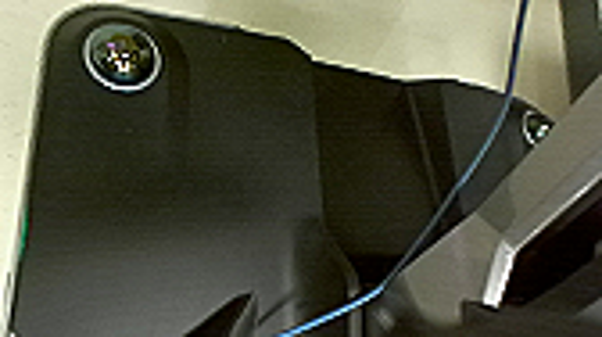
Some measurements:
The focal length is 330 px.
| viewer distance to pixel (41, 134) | 0.227 m |
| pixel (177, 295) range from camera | 0.244 m |
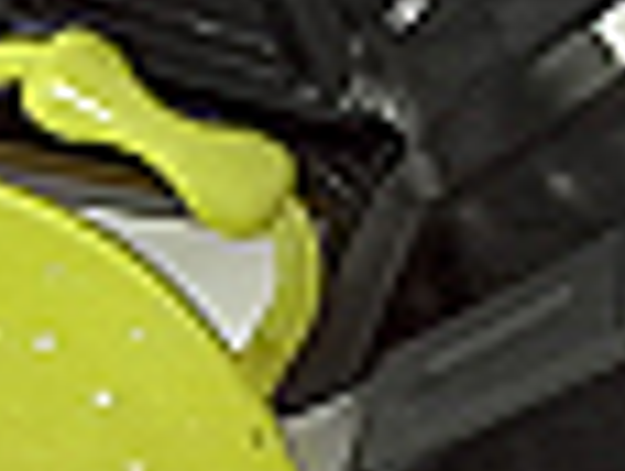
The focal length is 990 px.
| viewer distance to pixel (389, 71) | 0.879 m |
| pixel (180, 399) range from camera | 0.150 m |
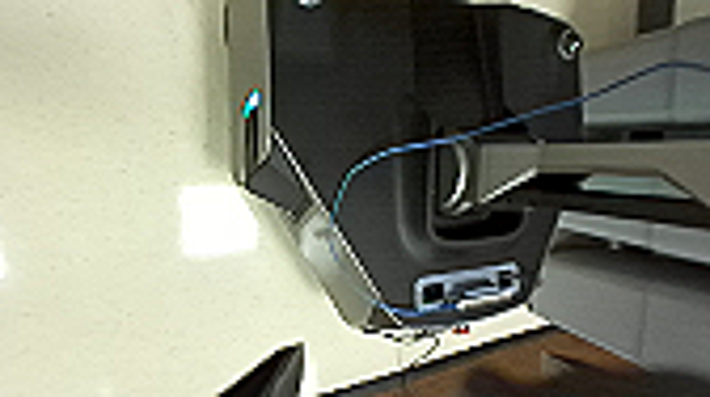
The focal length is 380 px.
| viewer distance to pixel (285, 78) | 0.501 m |
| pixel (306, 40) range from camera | 0.515 m |
